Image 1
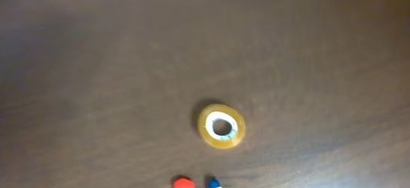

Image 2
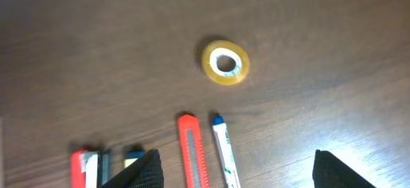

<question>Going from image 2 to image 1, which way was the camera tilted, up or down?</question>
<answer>Up.</answer>
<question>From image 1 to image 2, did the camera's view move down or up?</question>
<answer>Down.</answer>
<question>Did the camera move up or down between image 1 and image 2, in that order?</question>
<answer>Down.</answer>
